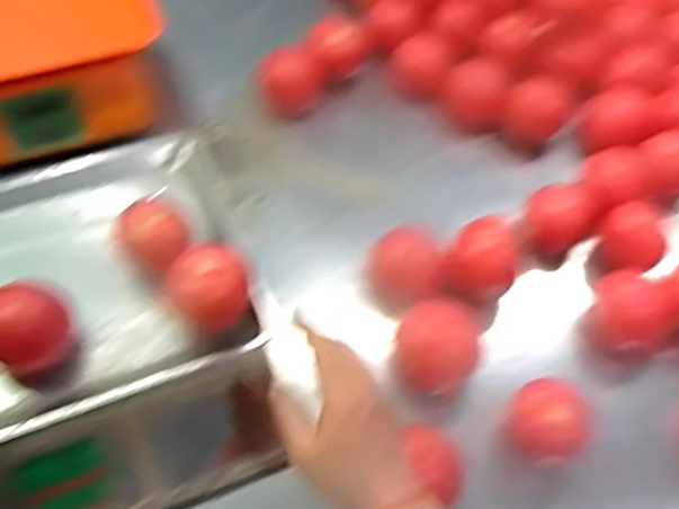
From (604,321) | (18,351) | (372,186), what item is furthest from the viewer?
(372,186)

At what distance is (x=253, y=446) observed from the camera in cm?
59.9

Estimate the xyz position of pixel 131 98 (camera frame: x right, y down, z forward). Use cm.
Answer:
(-24.2, -18.1, 81.1)

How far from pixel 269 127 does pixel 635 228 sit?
42.8 centimetres

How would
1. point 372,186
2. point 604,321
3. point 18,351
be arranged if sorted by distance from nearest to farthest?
point 18,351
point 604,321
point 372,186

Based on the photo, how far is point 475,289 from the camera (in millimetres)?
696

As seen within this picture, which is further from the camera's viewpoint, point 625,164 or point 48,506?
point 625,164

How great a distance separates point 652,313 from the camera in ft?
2.278

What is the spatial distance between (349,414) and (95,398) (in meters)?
0.208

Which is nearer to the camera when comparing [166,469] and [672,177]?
[166,469]

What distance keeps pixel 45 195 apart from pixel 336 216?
0.304 m

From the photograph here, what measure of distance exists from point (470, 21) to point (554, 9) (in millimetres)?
102

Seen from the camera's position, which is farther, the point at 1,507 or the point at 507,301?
the point at 507,301

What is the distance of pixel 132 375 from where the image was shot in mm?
551

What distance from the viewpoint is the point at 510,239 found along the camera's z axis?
0.689m

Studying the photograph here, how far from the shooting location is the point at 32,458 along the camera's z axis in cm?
54.2

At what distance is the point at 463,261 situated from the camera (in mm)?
689

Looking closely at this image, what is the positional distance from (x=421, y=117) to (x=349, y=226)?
17.3 centimetres

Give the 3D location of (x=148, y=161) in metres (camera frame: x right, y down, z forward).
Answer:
(-0.186, -0.090, 0.678)

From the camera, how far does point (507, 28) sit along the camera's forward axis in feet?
2.834

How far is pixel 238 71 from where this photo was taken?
0.882 meters

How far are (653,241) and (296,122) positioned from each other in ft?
1.400

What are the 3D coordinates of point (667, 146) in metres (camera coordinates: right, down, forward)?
(0.362, -0.119, 0.770)
